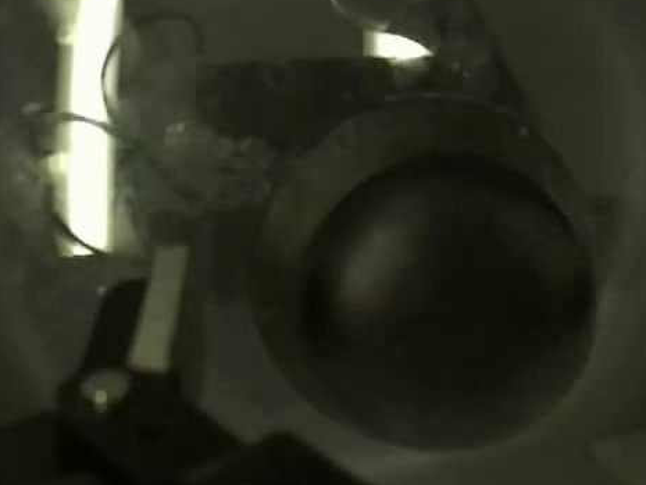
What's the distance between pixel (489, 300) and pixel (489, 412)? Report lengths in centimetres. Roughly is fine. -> My estimate is 2 centimeters.
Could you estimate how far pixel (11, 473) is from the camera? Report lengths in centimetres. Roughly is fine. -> Looks like 11 centimeters.
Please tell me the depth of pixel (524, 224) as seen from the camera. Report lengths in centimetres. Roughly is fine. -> 15 centimeters or so.
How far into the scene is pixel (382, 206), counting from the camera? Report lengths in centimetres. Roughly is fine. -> Around 15 centimeters.
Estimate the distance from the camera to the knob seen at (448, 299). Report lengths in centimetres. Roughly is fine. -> I'd estimate 15 centimeters.
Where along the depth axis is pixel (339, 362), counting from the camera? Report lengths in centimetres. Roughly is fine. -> Maybe 16 centimeters.
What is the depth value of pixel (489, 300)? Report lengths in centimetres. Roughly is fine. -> It's 15 centimeters away.
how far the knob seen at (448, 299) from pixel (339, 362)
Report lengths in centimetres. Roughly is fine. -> About 2 centimeters apart.
